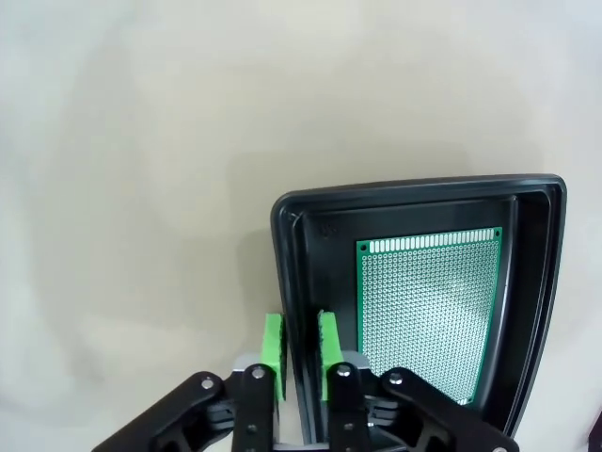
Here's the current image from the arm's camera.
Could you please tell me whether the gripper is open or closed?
The gripper is slightly open, with its fingers on either side of a wall.
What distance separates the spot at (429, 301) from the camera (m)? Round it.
It's roughly 0.16m from the lens.
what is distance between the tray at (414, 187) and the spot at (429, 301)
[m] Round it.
0.07m or so.
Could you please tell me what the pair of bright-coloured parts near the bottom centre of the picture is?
They are the green finger pads of the gripper.
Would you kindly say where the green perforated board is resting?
Inside the black tray
